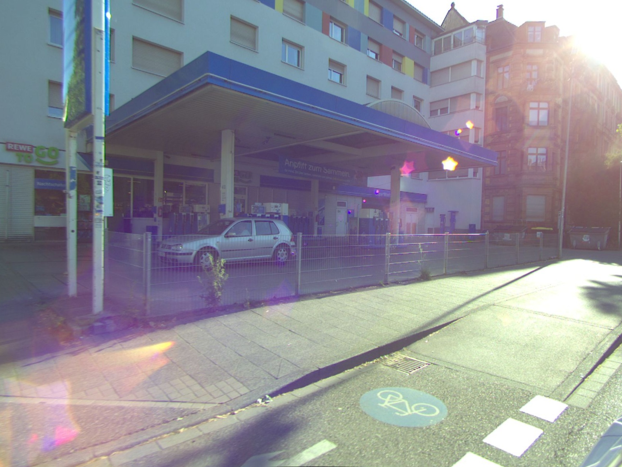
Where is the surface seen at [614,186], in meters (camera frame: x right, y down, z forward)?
(20.43, -3.06, 25.65)

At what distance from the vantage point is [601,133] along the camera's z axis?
43.6m

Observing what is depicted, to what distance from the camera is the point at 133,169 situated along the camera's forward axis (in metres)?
18.2

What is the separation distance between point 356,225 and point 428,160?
5281mm

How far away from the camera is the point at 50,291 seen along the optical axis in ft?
21.7

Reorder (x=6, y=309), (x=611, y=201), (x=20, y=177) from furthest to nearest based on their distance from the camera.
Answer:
(x=611, y=201), (x=20, y=177), (x=6, y=309)

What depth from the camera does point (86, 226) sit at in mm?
16382

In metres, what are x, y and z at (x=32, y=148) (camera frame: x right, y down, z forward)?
(-11.08, -3.28, 15.50)

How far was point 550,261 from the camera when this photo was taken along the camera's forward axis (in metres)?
14.1

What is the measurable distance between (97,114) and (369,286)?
17.2 feet

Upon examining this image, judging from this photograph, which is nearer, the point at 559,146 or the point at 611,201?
the point at 611,201

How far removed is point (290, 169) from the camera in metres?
15.2

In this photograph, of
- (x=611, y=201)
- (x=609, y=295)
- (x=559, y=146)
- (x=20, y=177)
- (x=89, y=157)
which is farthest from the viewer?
(x=559, y=146)

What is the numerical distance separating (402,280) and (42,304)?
21.0ft

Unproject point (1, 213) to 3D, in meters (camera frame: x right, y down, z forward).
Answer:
(-11.97, -0.76, 15.11)

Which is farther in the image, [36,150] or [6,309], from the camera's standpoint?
[36,150]

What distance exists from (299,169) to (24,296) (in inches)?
423

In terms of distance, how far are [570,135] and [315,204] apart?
26126 millimetres

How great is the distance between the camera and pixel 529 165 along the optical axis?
30018 mm

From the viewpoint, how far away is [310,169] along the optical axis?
15.9 meters

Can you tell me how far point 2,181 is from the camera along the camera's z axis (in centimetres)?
1509

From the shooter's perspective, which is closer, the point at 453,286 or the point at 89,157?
the point at 453,286

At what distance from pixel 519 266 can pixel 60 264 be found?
13383 millimetres
